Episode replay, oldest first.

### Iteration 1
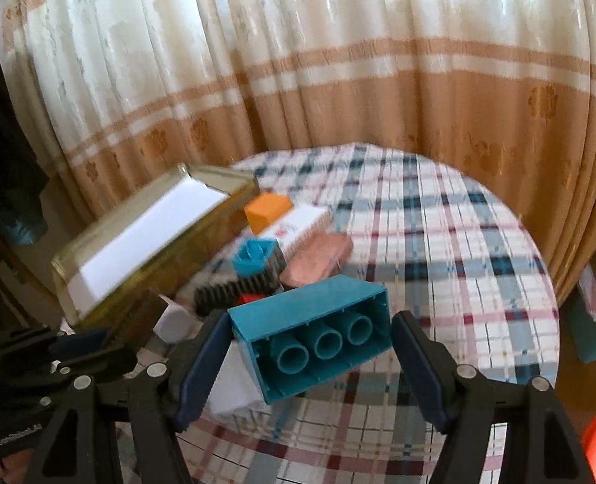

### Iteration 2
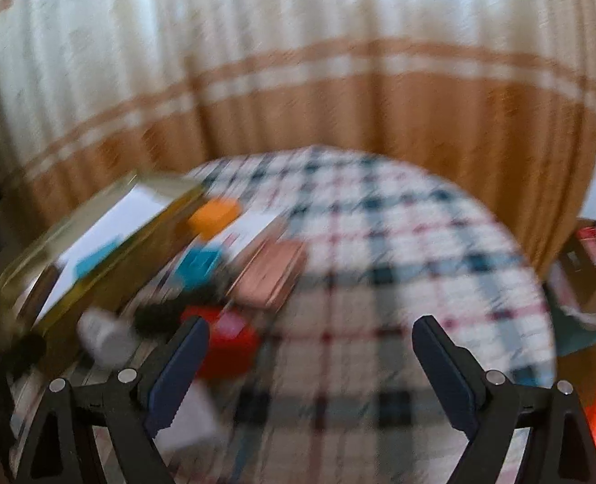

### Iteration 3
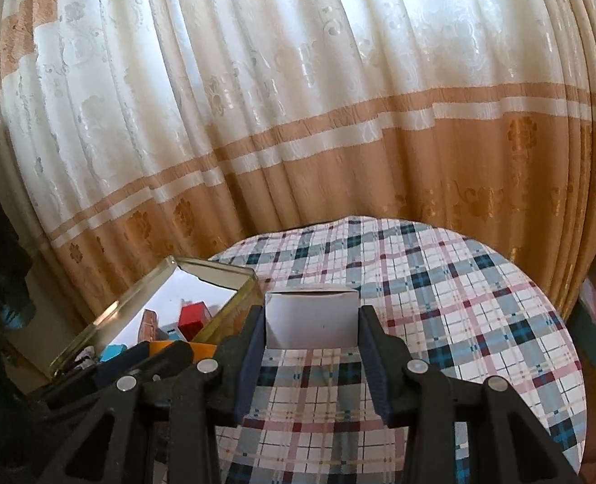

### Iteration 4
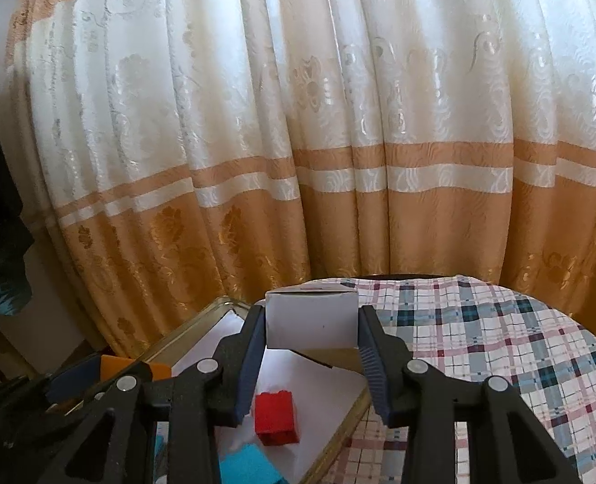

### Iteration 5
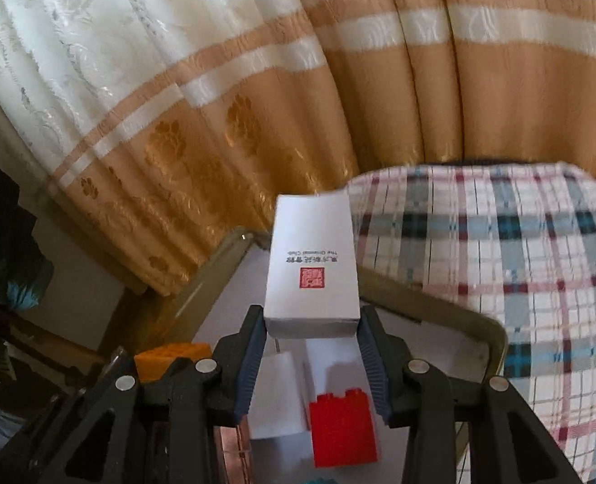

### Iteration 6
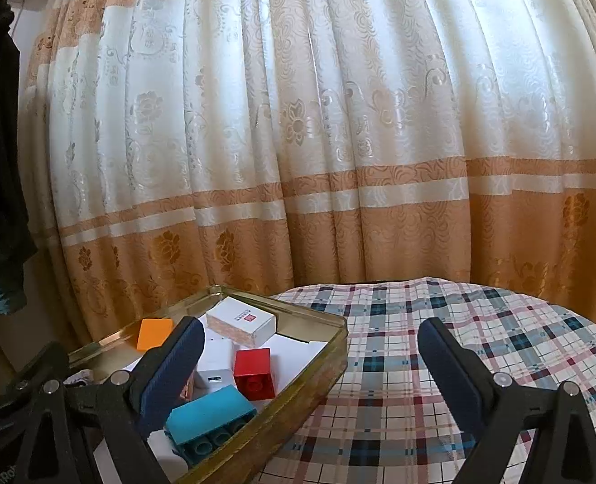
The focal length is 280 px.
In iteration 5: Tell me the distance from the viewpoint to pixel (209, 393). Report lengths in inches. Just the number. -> 2.8
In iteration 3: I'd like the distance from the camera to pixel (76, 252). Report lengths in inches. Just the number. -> 30.1
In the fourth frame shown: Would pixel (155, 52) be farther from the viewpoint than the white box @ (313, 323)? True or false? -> true
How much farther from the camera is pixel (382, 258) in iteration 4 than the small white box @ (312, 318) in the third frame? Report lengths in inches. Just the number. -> 12.2
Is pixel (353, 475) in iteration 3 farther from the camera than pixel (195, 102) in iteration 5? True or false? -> false
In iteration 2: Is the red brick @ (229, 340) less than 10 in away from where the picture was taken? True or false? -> true
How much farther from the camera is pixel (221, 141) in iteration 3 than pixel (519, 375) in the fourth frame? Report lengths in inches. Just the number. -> 12.5
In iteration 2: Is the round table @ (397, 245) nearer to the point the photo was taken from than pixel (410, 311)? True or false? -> false
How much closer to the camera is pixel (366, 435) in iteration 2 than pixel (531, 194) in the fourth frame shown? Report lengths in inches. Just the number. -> 7.4
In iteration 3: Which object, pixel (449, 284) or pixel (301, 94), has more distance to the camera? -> pixel (301, 94)
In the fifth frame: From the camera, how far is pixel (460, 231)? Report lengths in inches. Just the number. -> 7.6
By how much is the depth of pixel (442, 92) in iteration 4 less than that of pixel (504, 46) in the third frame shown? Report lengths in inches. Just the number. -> 1.9
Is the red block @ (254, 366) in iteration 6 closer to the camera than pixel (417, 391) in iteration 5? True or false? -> false
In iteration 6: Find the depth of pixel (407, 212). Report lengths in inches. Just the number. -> 16.9
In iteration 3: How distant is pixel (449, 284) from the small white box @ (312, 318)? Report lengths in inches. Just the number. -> 8.8
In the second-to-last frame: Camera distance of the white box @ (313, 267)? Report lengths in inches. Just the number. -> 5.0
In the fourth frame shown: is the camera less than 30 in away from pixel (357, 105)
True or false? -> true
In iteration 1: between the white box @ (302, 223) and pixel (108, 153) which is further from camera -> pixel (108, 153)
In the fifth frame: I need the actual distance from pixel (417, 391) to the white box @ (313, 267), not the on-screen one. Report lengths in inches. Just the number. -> 2.9
